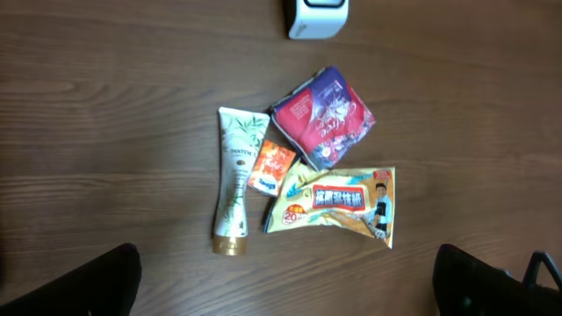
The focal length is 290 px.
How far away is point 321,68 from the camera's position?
49.9cm

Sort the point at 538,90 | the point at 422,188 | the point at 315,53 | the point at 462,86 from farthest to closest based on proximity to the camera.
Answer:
the point at 538,90, the point at 462,86, the point at 422,188, the point at 315,53

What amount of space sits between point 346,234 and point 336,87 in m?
0.258

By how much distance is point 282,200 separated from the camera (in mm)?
439

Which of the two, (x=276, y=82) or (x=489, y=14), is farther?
(x=489, y=14)

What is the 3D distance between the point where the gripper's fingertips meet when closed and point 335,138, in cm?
34.3

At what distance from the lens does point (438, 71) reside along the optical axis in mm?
589

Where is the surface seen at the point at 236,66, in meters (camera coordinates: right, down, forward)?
(-0.072, -0.146, 0.450)

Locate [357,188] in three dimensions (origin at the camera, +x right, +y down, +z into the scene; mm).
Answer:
(124, 49, 469)

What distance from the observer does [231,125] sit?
422mm

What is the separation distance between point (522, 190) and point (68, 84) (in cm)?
92.2

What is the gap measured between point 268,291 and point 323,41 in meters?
0.435

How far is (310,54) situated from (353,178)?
22.5 cm

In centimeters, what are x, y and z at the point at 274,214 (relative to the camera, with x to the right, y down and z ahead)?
(-1.2, 8.7, 44.3)

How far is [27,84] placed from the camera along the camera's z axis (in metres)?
0.360

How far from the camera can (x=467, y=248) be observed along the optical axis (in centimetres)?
60.9

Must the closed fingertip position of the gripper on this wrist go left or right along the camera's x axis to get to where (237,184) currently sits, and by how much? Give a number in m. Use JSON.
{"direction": "left", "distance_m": 0.061}

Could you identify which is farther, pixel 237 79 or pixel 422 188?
pixel 422 188

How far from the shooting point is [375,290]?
0.529 meters

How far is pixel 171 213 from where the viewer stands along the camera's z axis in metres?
0.415

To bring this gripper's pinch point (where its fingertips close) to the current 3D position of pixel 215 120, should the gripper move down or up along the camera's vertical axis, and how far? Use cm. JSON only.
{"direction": "up", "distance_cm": 9.2}

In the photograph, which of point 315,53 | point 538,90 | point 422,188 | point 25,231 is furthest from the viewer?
point 538,90

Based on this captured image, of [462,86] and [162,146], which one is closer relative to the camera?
[162,146]

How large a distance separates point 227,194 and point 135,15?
28.7cm

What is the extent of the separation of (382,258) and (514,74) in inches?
21.54

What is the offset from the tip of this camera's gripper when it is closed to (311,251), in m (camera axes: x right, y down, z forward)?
(0.051, 0.125, 0.392)

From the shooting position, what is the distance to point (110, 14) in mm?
393
